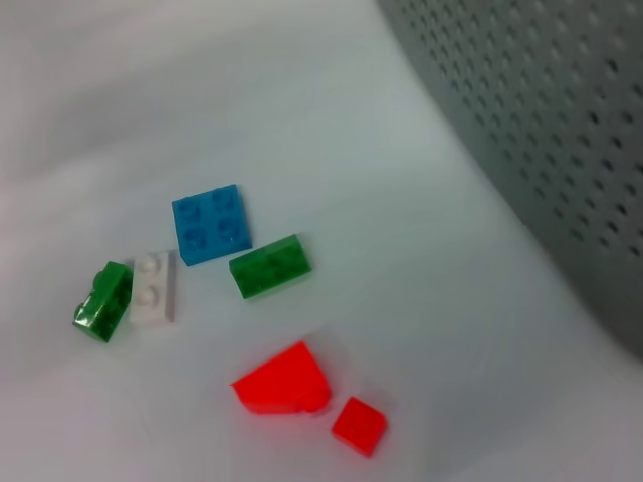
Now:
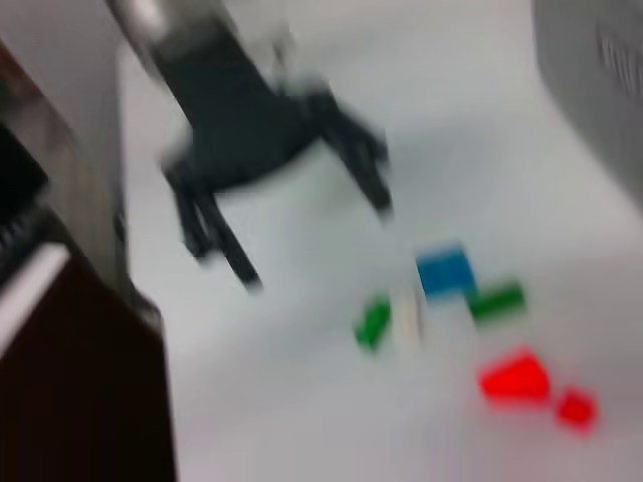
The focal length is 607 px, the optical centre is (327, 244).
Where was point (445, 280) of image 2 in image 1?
[210, 238]
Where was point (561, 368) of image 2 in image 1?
[346, 362]
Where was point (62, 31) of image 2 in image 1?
out of view
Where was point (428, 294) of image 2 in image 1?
[186, 255]
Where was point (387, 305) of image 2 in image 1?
[125, 273]
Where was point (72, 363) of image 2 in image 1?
out of view
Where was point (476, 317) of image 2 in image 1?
[247, 290]
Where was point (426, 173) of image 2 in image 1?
[206, 84]
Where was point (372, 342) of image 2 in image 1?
[101, 327]
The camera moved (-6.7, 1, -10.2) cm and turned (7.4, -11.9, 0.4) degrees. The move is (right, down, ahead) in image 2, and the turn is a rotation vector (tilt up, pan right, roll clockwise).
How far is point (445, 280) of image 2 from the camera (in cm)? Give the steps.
In image 1: (210, 238)
Lens distortion: small
Without the rotation = (210, 238) rotated by (-7.4, 11.9, -0.4) degrees = (338, 317)
Disparity in x = 338 - 445 = -107 px
Pixels from centre = 338 - 327 = 11 px
Depth = (focal length * move right - pixels from centre * move ahead) / disparity = (607 * (-6.7) - 11 * (-10.2)) / (-107) = (-4066.9 - (-112.2)) / (-107) = -3954.7 / (-107) = 37.0 cm
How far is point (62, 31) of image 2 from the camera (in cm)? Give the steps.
In image 1: out of view, so can't triangulate
Depth ≈ 78.6 cm
